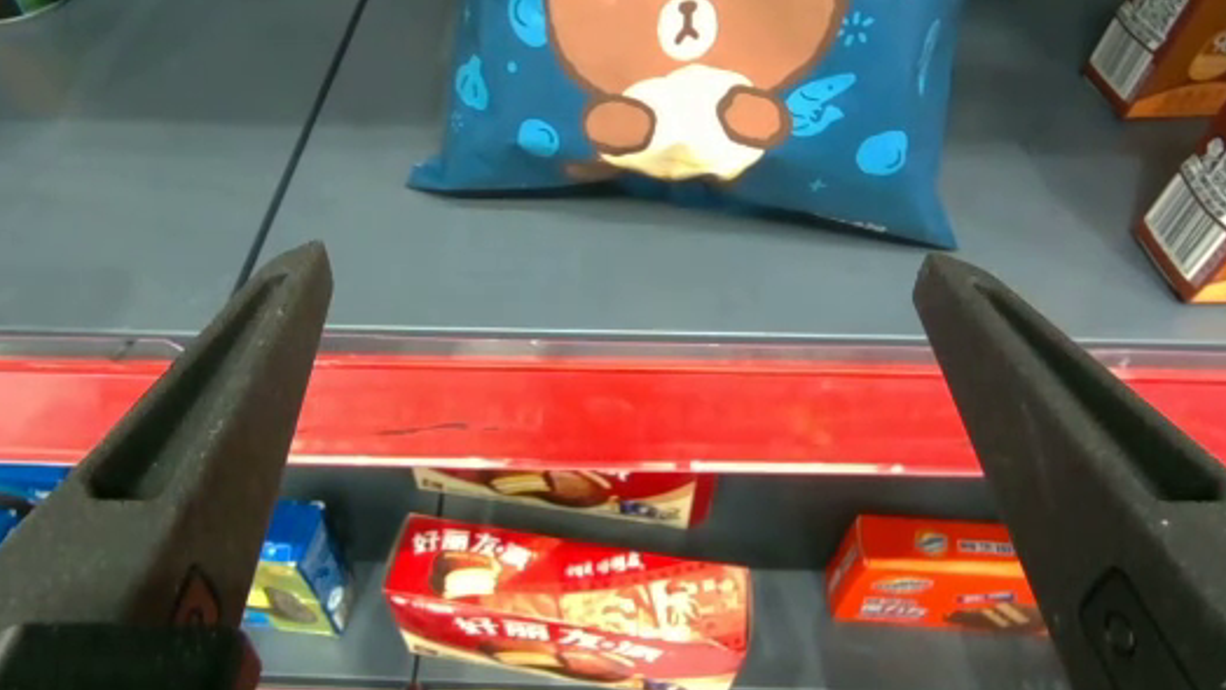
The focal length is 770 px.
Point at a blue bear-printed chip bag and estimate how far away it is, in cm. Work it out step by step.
Location: (710, 22)
Edges: (464, 7), (950, 58)
Apparent size = sqrt((950 - 464)^2 + (58 - 7)^2) = 489 px
Real size: about 16.2 cm
Depth = focal length * real size / apparent size = 770 * 16.2 / 489 = 25.5 cm
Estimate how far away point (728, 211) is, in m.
0.31
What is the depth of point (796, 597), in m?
0.65
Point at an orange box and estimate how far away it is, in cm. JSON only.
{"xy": [930, 574], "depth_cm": 58.4}
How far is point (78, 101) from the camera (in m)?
0.36
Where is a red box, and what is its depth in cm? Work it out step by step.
Location: (611, 618)
Edges: (387, 581), (748, 639)
Apparent size = sqrt((748 - 387)^2 + (639 - 581)^2) = 366 px
Real size: about 25.1 cm
Depth = focal length * real size / apparent size = 770 * 25.1 / 366 = 52.8 cm
